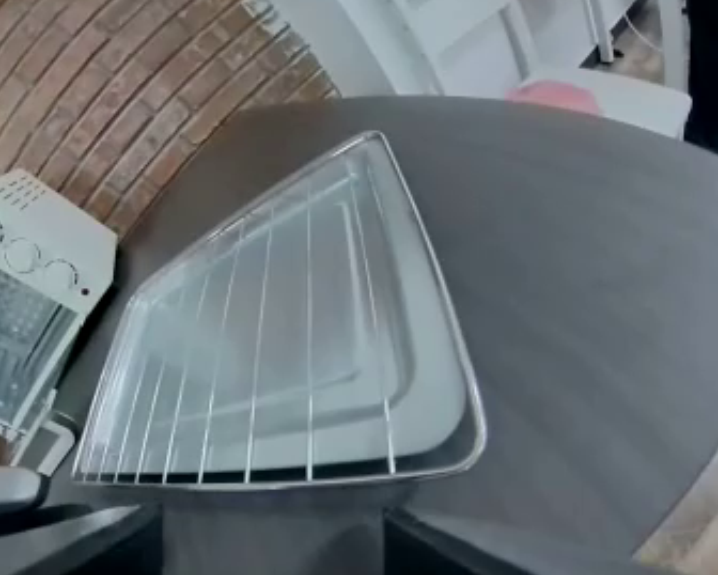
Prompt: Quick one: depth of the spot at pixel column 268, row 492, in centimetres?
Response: The camera is 12 centimeters from the spot at pixel column 268, row 492.

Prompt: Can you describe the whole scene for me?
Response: A metal wire rack and a pale tray sit together on a dark grey tabletop, seen from just above a gripper whose dark jaws show at the bottom edge. To the left is a white appliance with knobs and a glass door that looks like a toaster oven. Behind the table are a brick-patterned wall and white furniture, with something pink on a white surface.

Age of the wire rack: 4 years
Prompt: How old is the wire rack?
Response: The wire rack is 4 years old.

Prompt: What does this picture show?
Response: A wire rack lies over a pale tray on a dark table, with a white toaster oven at the left.

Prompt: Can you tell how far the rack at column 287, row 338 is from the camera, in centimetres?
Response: It's about 18 centimeters away.

